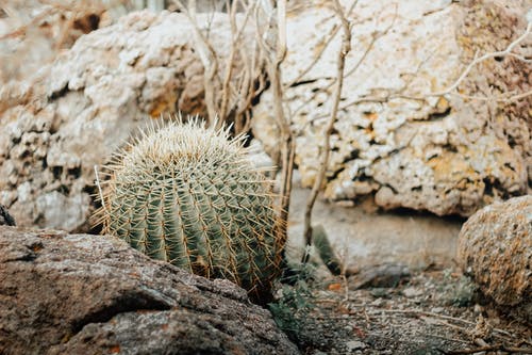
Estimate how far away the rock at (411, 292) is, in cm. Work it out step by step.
Endpoints: (400, 293), (423, 291)
Physical size ≈ 14.2 cm
Size in the image = sqrt((423 - 400)^2 + (293 - 291)^2) = 23 px
Focal length ≈ 600 px
Depth = focal length * physical size / size in the image = 600 * 14.2 / 23 = 370.4 cm
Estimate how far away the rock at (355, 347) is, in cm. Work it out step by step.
Endpoints: (346, 348), (365, 344)
Physical size ≈ 9.2 cm
Size in the image = sqrt((365 - 346)^2 + (348 - 344)^2) = 19 px
Depth = focal length * physical size / size in the image = 600 * 9.2 / 19 = 290.5 cm
